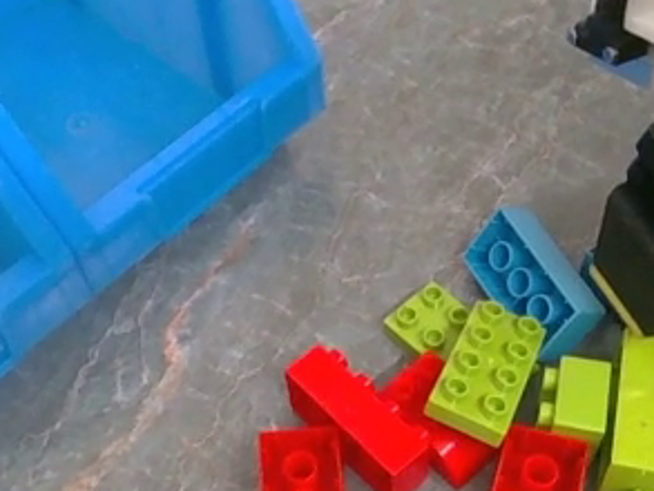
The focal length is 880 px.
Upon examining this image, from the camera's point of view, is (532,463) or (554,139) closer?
(532,463)

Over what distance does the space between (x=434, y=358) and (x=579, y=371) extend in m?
0.06

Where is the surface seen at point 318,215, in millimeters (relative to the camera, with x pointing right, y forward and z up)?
(-5, 442, 14)

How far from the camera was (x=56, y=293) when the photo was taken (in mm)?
370

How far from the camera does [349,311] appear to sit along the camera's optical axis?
404 millimetres

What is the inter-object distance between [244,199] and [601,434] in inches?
8.43

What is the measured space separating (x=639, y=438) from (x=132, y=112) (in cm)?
31.6

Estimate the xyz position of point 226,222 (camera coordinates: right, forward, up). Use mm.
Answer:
(-50, 443, 11)

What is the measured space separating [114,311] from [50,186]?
0.259ft

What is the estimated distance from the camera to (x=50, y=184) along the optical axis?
0.36 meters

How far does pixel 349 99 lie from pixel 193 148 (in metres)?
0.12

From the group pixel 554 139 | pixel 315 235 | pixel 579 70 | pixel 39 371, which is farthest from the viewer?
pixel 579 70

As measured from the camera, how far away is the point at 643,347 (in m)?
0.34

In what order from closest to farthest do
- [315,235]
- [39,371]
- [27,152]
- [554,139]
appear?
[27,152], [39,371], [315,235], [554,139]

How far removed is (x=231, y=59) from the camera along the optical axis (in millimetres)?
468

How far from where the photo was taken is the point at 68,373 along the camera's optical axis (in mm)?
392

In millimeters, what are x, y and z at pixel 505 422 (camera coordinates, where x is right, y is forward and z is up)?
(67, 327, -67)

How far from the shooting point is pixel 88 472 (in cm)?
36.0

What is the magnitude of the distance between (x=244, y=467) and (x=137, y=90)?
24.1 cm

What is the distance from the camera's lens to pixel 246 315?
0.41 m

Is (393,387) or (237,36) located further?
(237,36)

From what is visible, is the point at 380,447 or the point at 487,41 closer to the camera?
the point at 380,447

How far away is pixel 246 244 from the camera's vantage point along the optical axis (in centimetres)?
43.3
